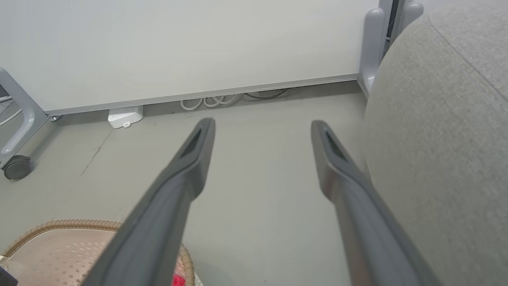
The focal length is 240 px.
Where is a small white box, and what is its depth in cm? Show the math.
Location: (125, 117)
Endpoints: (108, 119), (143, 115)
Size in the image = √((143 − 108)² + (119 − 115)²) = 35 px
Actual size ≈ 9.8 cm
Distance from the camera = focal length × actual size / size in the image = 240 × 9.8 / 35 = 67.2 cm
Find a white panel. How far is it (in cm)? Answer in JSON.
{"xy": [172, 12], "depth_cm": 51.5}
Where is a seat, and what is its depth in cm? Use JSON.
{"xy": [485, 135], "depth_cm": 15.5}
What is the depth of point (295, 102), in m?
0.70
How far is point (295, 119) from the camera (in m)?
0.65
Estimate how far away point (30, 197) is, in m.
0.57
